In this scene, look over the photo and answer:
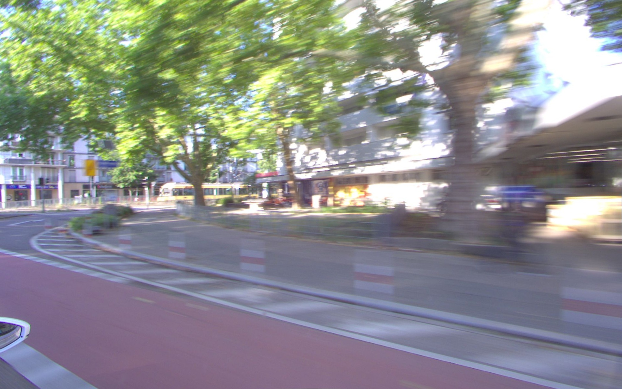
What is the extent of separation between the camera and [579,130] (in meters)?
8.46

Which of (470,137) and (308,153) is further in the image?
(308,153)

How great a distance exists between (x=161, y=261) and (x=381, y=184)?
20519 millimetres

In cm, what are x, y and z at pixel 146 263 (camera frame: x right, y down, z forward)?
(-394, 144, 759)

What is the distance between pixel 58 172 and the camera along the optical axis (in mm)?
59622

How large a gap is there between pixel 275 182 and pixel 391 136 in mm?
21527

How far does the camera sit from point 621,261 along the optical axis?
6.28 meters

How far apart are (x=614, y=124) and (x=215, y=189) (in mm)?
56652

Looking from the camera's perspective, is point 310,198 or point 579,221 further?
point 310,198

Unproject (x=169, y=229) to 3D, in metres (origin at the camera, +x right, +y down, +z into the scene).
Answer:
(-5.99, 1.18, 13.48)

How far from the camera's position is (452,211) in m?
7.46

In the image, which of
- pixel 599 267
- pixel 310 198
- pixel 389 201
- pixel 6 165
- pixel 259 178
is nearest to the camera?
pixel 599 267

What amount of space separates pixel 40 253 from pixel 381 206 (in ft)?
57.6

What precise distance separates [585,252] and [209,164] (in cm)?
3363

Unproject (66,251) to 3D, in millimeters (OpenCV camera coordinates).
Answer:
(-7112, 1421, 9237)

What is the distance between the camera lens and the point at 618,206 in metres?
7.18

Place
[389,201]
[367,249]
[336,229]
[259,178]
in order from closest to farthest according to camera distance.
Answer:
[367,249] < [336,229] < [389,201] < [259,178]

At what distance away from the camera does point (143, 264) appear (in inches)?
293

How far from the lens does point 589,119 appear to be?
23.5 feet

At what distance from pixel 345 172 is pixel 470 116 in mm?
19642

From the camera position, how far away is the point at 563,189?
1183 cm

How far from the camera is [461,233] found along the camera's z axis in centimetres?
734

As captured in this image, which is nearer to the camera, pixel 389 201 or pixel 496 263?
pixel 496 263
